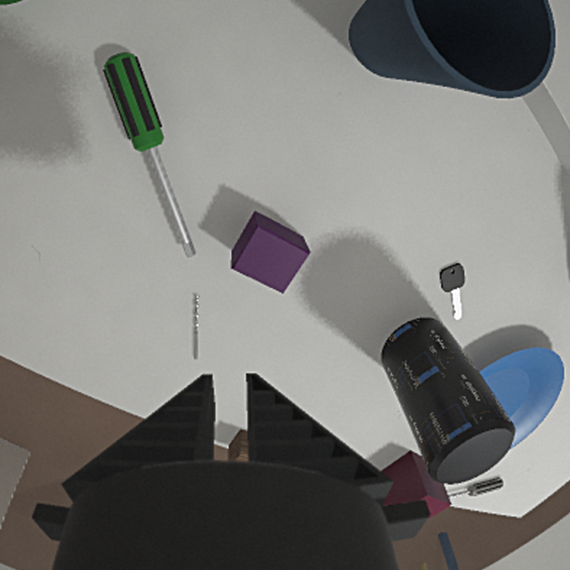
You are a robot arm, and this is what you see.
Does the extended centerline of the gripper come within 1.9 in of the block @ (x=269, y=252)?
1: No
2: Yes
2
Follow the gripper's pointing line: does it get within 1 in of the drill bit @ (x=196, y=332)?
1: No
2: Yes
1
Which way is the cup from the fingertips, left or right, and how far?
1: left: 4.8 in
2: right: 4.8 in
2
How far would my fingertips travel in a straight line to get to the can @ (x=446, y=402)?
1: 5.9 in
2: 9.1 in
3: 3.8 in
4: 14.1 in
1
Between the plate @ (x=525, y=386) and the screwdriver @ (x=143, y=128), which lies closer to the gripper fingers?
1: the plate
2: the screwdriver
2
